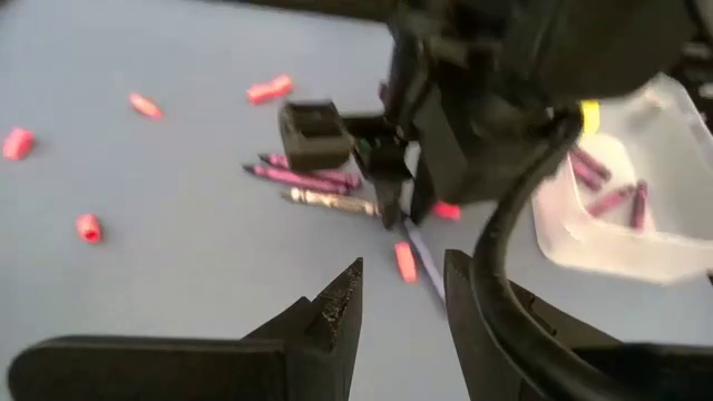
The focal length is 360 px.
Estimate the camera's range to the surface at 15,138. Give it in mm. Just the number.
291
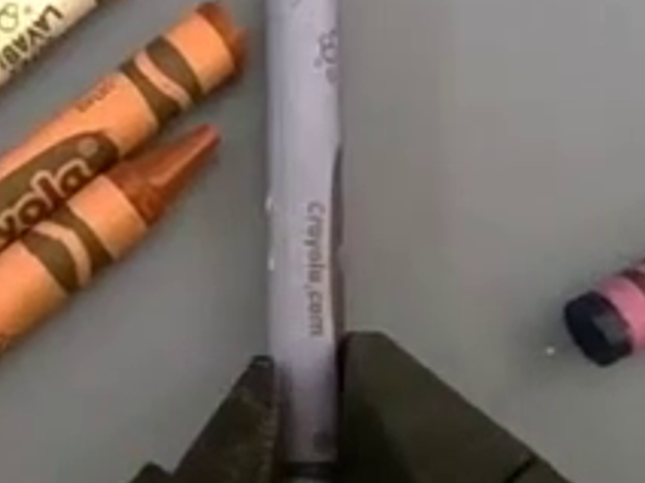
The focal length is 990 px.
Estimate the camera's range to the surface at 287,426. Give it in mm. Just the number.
83
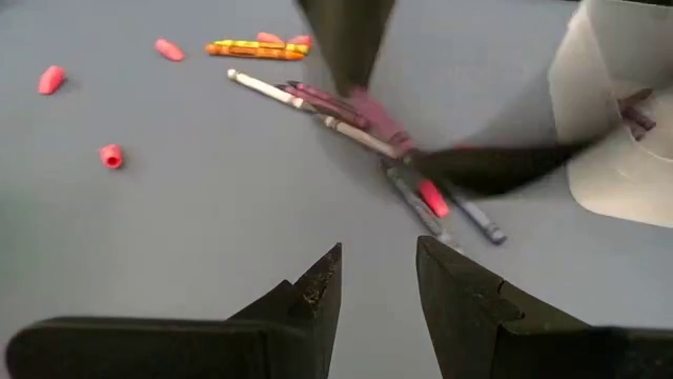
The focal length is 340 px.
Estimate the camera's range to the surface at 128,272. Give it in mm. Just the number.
205
